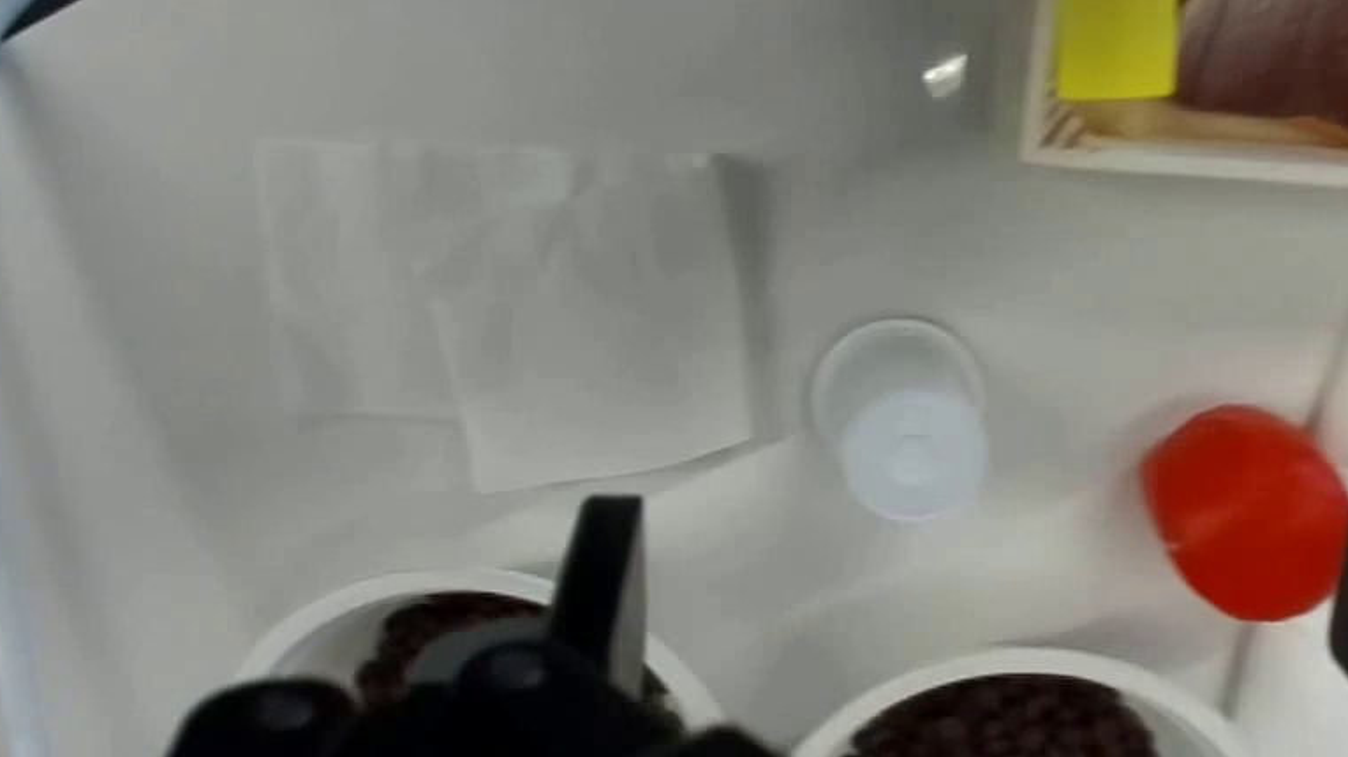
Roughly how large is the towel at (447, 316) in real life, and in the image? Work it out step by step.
Actual size ≈ 13.7 cm
Endpoints: (281, 319), (744, 312)
Size in pixels = √((744 − 281)² + (319 − 312)²) = 463 px
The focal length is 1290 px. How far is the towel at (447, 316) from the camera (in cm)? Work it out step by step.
Distance from the camera = focal length × actual size ÷ size in pixels = 1290 × 13.7 ÷ 463 = 38.2 cm
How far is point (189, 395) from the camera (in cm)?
38.9
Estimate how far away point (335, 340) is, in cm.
38.2
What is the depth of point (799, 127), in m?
0.36
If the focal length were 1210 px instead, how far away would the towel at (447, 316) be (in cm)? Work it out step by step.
Distance from the camera = focal length × actual size ÷ size in pixels = 1210 × 13.7 ÷ 463 = 35.8 cm
